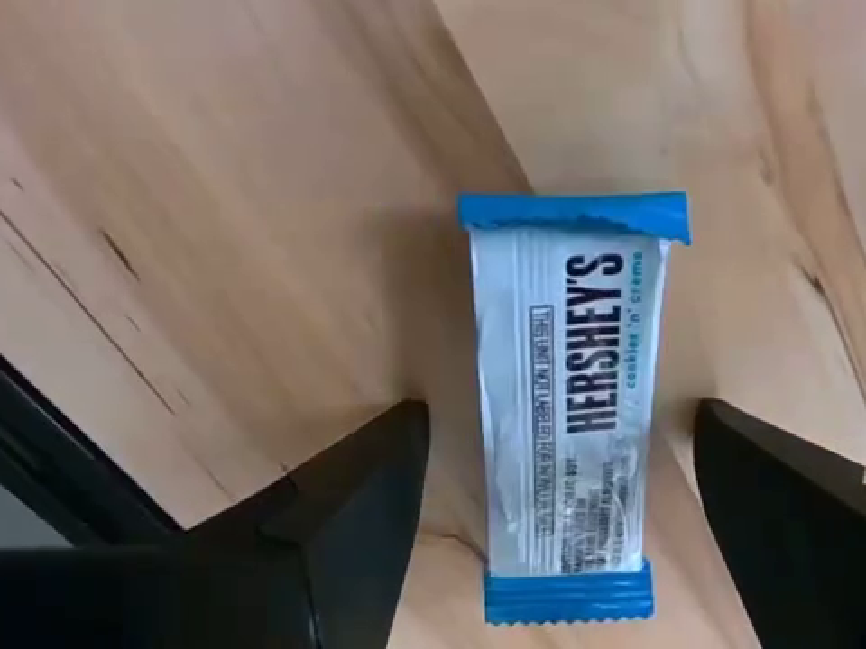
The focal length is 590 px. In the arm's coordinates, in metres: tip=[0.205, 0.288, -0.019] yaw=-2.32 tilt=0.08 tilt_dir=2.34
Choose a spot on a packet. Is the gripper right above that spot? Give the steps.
Packet: pixel (567, 251)
Going straight down, the gripper lands at: (566, 424)
Offset right in the image ≈ -0.003 m
Offset up in the image ≈ 0.040 m
Image right, in the arm's axes = (cos(yaw), sin(yaw)) = (cos(-2.32), sin(-2.32)) = (-0.681, -0.732)
Image up, in the arm's axes = (-sin(yaw), cos(yaw)) = (0.732, -0.681)
Move = offset right × image right + offset up × image up = -0.003 × (-0.681, -0.732) + 0.040 × (0.732, -0.681) = (0.031, -0.025) m
New position = tip + move = (0.205, 0.288) + (0.031, -0.025) = (0.236, 0.263) m
Length of the move = √(0.031² + (-0.025)²) = 0.040 m
Lined up (within 0.02 m)? 0.040 ≥ 0.02, so no
